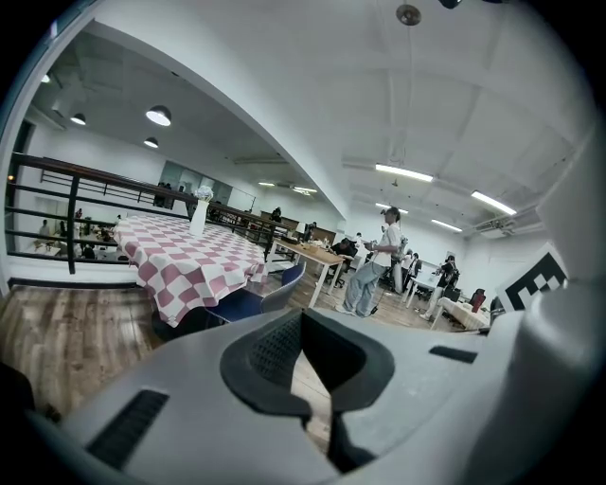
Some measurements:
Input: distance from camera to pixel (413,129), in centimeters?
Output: 193.5cm
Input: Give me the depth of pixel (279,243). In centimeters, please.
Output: 214.3cm
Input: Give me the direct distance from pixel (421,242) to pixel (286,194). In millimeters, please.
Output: 6097mm
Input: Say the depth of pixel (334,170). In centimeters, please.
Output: 399.8cm
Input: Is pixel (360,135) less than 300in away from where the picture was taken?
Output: yes
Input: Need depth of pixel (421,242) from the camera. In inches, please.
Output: 192.8in
